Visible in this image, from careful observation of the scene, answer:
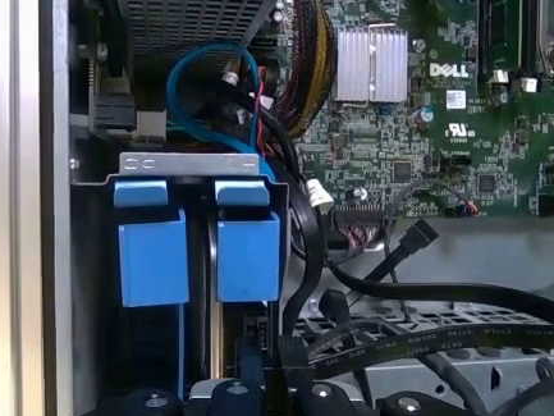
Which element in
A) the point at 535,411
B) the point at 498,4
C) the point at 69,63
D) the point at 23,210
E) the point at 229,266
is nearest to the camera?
the point at 69,63

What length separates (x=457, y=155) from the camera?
0.33 meters

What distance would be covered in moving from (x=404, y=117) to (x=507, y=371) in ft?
0.50

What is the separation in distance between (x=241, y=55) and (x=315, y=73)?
0.115ft

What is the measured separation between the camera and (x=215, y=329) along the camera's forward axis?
0.550 ft

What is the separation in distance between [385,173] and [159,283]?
7.73 inches

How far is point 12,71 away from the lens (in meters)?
0.28

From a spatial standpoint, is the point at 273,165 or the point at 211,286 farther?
the point at 273,165

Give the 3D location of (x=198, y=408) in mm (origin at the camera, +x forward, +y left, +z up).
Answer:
(116, 18, -47)

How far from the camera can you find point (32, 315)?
29.1cm

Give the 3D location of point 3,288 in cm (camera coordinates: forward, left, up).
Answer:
(28.6, 16.2, -4.8)

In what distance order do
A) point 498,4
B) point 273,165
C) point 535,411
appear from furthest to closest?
1. point 498,4
2. point 535,411
3. point 273,165

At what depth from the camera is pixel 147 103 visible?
20.9 centimetres

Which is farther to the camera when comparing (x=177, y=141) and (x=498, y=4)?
(x=498, y=4)

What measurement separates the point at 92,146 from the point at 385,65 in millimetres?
195

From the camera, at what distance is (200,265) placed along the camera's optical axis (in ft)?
0.55

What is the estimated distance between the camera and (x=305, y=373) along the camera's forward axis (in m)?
0.14

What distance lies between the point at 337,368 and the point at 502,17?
0.24 meters

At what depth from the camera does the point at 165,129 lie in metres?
0.21

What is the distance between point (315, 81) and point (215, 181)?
0.09 metres

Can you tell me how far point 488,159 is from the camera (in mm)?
333

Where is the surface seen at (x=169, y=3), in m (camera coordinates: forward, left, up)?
(0.161, 0.035, 0.067)

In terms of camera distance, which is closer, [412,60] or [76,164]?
[76,164]
